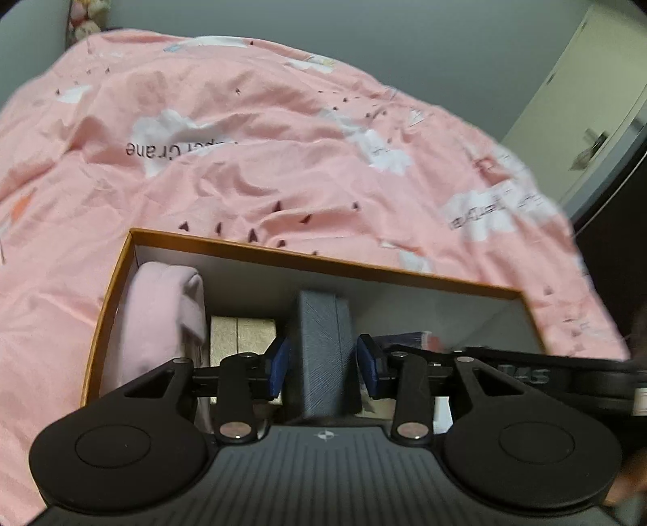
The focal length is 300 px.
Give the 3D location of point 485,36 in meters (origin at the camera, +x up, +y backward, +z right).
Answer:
(1.613, -1.383, 1.103)

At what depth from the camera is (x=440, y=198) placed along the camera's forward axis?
0.518m

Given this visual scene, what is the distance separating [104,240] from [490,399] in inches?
12.34

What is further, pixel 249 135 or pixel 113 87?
pixel 249 135

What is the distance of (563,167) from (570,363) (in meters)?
2.333

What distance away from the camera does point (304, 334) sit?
0.144 metres

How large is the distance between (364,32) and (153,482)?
2.057 metres

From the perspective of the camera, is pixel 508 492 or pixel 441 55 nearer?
pixel 508 492

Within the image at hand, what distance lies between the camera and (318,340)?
14.5cm

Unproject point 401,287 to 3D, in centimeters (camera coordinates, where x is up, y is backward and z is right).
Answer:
(-1.1, -19.0, 4.9)

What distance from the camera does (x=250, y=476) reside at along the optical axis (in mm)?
46

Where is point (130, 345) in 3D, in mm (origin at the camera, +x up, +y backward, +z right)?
(-29, -97, -75)

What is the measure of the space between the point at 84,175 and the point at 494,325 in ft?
1.525

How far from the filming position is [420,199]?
0.479 metres

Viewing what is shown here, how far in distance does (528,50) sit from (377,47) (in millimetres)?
1226

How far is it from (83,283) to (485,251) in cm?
50.7

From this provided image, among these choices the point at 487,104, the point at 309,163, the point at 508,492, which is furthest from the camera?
the point at 487,104

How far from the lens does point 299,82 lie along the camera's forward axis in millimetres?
477

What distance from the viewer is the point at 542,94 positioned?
1.640 meters

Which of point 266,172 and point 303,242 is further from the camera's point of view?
point 266,172

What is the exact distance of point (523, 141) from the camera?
1.905 m

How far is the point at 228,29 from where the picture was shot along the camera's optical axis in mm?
1286

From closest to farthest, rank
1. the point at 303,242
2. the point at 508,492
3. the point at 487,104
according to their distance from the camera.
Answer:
the point at 508,492 → the point at 303,242 → the point at 487,104
